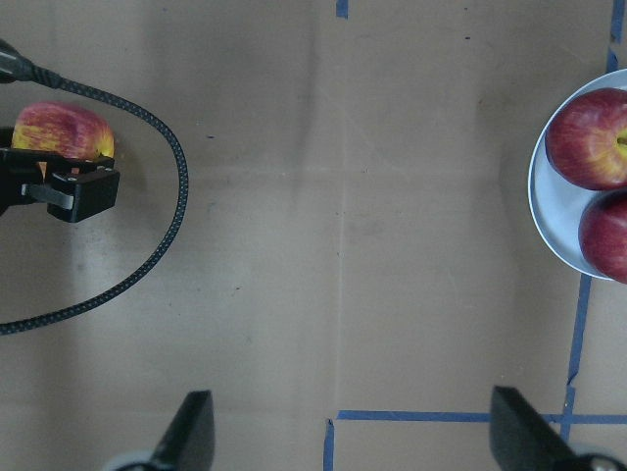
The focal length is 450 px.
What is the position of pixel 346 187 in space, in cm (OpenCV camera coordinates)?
(2.4, -4.1, 41.2)

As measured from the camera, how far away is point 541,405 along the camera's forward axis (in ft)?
1.471

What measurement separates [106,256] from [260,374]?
18.4 cm

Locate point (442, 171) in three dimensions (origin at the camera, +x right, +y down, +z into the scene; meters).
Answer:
(0.111, -0.055, 0.409)

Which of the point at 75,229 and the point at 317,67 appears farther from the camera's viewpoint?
the point at 75,229

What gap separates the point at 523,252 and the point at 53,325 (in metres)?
0.453

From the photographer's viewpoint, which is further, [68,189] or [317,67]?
[317,67]

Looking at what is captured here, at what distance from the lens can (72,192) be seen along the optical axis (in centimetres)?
29.8

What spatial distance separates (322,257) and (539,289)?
8.16 inches

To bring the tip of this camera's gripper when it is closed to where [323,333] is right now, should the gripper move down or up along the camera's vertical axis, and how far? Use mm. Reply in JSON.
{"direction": "down", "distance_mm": 37}

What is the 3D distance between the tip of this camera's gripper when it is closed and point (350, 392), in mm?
304

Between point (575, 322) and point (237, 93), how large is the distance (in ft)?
1.251

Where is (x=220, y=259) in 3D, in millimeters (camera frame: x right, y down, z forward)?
(-92, 25, 424)

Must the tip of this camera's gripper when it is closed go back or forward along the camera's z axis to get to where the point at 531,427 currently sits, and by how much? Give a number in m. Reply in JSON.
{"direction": "back", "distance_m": 0.040}

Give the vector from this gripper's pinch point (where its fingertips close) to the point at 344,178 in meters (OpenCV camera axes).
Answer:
(0.012, -0.109, 0.251)

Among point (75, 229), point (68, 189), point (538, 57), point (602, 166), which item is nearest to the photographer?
point (68, 189)

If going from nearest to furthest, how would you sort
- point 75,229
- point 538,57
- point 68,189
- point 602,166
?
point 68,189 < point 602,166 < point 538,57 < point 75,229

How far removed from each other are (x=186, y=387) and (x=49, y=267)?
0.568ft

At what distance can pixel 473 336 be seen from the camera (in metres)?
0.436

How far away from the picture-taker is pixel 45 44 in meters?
0.392

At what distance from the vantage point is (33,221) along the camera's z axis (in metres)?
0.419

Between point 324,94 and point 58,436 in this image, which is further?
point 58,436

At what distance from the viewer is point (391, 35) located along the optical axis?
0.390m

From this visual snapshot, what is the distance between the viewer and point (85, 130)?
14.15 inches

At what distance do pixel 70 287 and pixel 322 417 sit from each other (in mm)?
275

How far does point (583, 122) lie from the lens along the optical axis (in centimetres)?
34.0

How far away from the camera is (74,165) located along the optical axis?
0.331m
